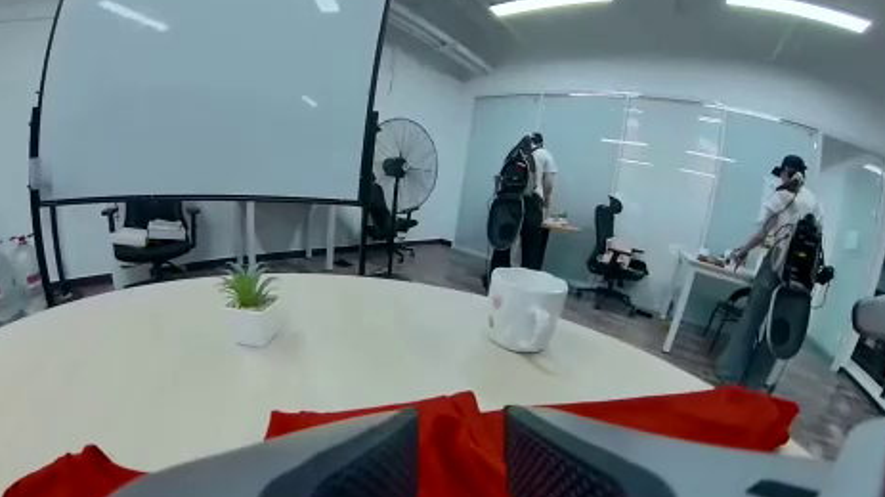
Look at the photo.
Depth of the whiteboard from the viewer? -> Approximately 689 mm
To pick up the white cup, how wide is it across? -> Approximately 84 mm
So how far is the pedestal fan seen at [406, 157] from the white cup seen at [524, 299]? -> Approximately 2271 mm
